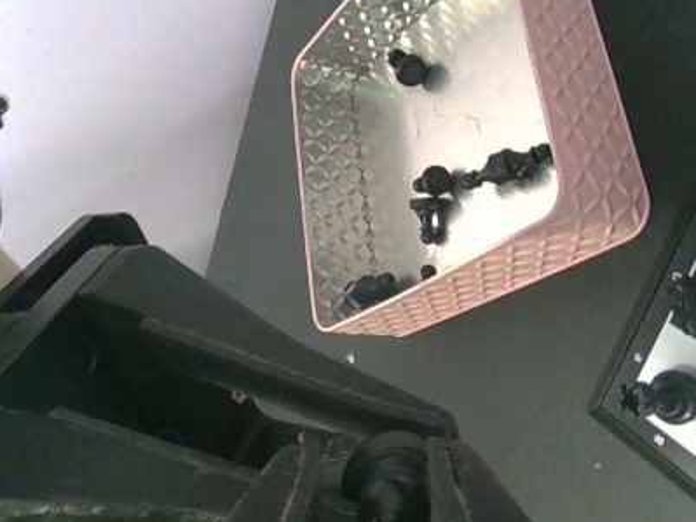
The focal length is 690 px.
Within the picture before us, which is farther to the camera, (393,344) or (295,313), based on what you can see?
(295,313)

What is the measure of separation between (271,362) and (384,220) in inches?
10.50

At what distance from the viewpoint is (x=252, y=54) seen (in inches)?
25.45

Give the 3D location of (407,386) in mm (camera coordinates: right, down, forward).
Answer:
(32, 67, 365)

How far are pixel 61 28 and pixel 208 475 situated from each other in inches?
21.84

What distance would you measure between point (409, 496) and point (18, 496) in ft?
0.191

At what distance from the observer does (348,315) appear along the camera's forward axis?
14.42 inches

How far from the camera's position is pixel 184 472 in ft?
0.354

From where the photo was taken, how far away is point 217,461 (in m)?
0.111

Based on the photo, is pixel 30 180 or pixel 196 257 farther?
pixel 196 257

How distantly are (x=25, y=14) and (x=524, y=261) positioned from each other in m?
0.479

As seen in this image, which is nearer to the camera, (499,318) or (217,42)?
(499,318)

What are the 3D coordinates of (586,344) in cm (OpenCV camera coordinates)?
(9.6, 3.3, 27.4)

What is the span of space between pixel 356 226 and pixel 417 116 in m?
0.071

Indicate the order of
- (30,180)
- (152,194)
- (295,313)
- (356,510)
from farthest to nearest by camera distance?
(152,194)
(30,180)
(295,313)
(356,510)

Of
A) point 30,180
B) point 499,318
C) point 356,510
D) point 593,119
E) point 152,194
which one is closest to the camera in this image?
point 356,510

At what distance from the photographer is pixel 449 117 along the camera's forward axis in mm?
354

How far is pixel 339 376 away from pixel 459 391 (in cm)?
21.8

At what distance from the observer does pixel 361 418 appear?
0.125 meters

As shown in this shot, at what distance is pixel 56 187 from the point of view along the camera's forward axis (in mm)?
613

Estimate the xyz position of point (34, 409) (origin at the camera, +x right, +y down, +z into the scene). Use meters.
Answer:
(-0.059, 0.028, 0.129)

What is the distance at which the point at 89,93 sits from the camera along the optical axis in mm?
595

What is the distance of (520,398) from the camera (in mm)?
300
